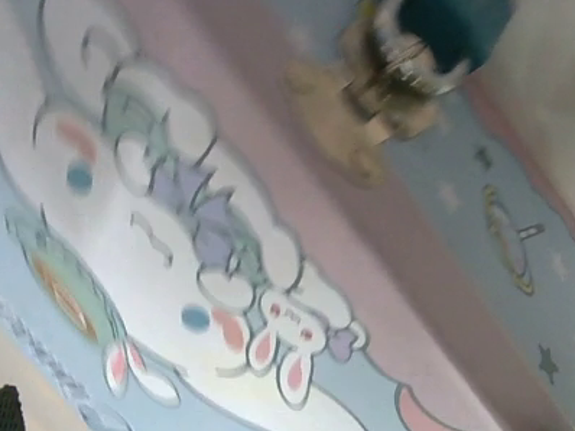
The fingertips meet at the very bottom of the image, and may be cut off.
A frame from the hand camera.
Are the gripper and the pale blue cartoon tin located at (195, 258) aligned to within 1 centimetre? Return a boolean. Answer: false
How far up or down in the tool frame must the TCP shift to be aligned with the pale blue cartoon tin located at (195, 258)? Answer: up 2.4 cm
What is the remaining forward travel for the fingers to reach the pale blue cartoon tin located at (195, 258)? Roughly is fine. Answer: 1 centimetre
